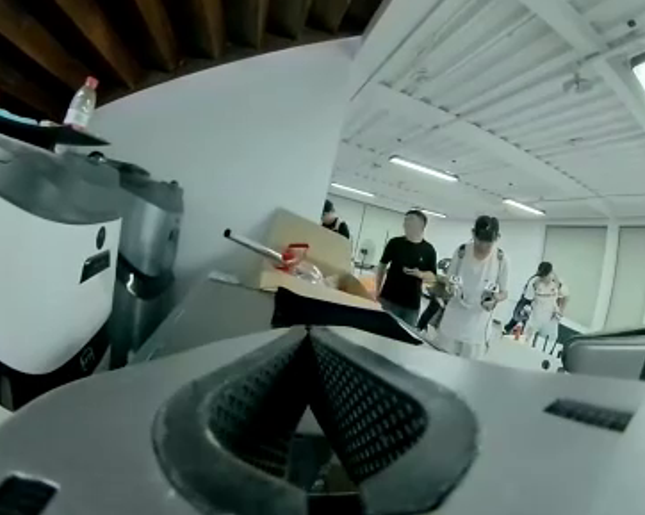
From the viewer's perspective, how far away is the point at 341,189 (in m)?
4.914

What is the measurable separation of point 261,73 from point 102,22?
949 millimetres

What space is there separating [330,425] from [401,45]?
198.7 centimetres

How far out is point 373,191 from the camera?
4873mm

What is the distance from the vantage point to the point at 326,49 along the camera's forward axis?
146.8 centimetres

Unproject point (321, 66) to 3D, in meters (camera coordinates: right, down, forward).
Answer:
(0.010, -1.261, 1.498)

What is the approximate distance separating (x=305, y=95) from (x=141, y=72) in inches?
41.51

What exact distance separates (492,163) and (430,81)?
201.5cm

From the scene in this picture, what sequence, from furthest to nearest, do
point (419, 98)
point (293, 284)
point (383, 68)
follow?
point (419, 98)
point (383, 68)
point (293, 284)

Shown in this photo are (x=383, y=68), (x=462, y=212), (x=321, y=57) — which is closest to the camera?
(x=321, y=57)

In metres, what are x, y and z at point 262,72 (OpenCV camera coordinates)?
(-0.368, -1.144, 1.385)

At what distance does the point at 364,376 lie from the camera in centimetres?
7.9

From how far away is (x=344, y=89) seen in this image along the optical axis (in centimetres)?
161.5

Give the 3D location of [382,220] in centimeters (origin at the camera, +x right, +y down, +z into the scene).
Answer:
(120.4, -72.8, 532.7)

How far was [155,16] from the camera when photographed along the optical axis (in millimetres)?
766

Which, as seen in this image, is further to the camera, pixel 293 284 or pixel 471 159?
pixel 471 159

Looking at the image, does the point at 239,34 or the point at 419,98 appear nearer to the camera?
the point at 239,34

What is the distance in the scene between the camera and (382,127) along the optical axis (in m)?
3.064

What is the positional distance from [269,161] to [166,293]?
0.957 meters

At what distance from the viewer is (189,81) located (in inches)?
49.91

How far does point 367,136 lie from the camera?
11.288ft

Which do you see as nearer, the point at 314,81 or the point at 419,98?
the point at 314,81

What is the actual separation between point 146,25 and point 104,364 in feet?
4.408
